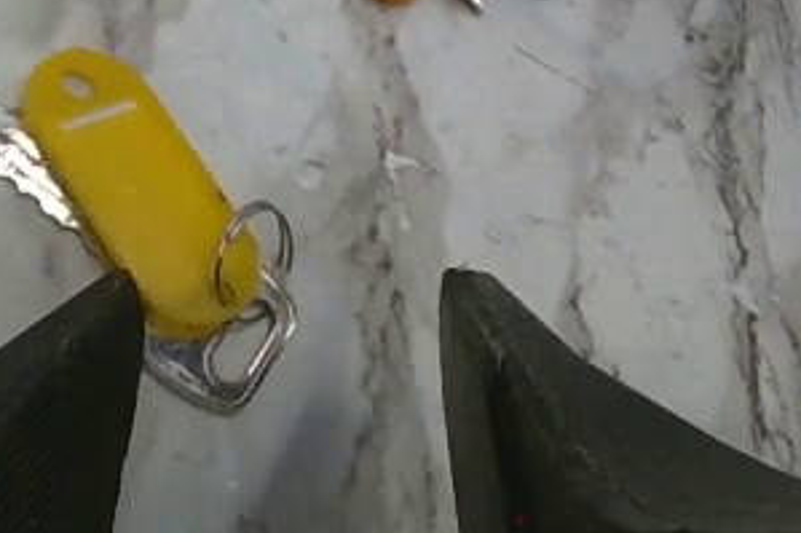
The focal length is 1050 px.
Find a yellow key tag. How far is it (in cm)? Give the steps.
Pixel: (135, 178)
Edge pixels: (53, 57), (229, 320)
Apparent size = √((229 - 53)² + (320 - 57)²) = 316 px
Physical size ≈ 4.9 cm
Distance from the camera = focal length · physical size / apparent size = 1050 · 4.9 / 316 = 16.3 cm
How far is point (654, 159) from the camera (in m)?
0.233
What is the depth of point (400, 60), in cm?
20.4
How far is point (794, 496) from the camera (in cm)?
7.1
